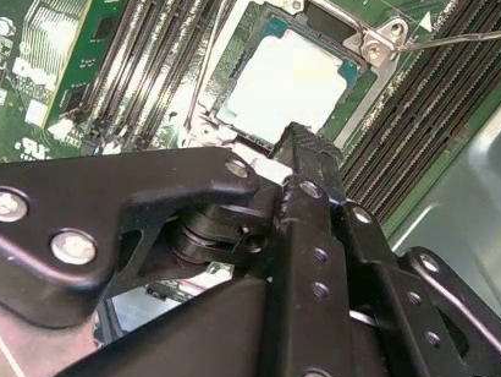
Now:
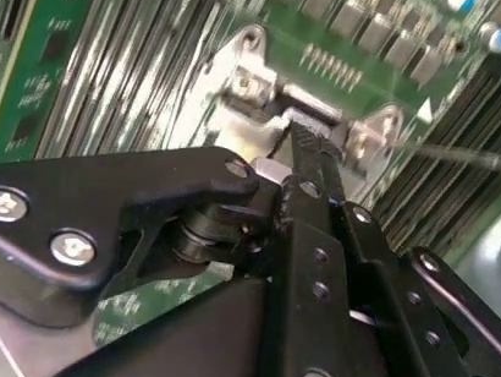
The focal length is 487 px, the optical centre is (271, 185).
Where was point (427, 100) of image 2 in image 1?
[427, 13]
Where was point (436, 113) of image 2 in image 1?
[436, 23]
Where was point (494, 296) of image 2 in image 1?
[484, 179]
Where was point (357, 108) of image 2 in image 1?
[370, 18]
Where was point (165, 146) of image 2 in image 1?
[212, 52]
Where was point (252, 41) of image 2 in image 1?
out of view
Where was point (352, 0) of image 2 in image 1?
out of view
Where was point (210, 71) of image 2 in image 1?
out of view
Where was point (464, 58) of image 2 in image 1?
out of view
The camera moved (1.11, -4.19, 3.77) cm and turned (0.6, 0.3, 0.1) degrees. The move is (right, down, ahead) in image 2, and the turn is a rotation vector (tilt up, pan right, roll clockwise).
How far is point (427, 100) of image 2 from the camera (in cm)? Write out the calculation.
Same point in image 1: (427, 13)
Lens distortion: small
Without the rotation = (427, 13) rotated by (-0.6, -0.3, -0.1) degrees = (423, 19)
Parallax in y = 19 - 100 = -81 px
Pixels from centre = 19 - 185 = -166 px
Depth = (focal length * move down - pixels from centre * move ahead) / parallax = (487 * (-4.19) - (-166) * 3.77) / (-81) = (-2040.53 - (-625.82)) / (-81) = -1414.71 / (-81) = 17.5 cm
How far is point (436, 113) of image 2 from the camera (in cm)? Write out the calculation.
Same point in image 1: (436, 23)
Lens distortion: small
Without the rotation = (436, 23) rotated by (-0.6, -0.3, -0.1) degrees = (432, 29)
Parallax in y = 29 - 113 = -84 px
Pixels from centre = 29 - 185 = -156 px
Depth = (focal length * move down - pixels from centre * move ahead) / parallax = (487 * (-4.19) - (-156) * 3.77) / (-84) = (-2040.53 - (-588.12)) / (-84) = -1452.41 / (-84) = 17.3 cm
